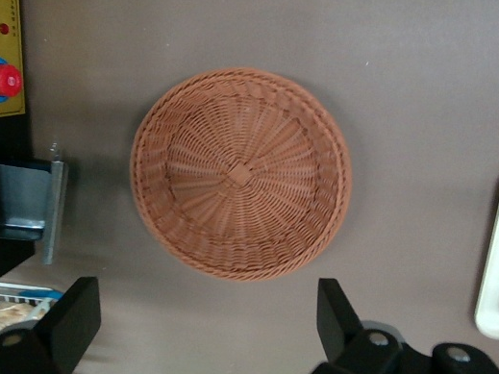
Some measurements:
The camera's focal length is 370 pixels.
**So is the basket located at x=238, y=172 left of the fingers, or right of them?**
Right

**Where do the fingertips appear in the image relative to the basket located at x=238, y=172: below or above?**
Below

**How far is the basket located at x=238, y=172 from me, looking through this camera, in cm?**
52.6 cm

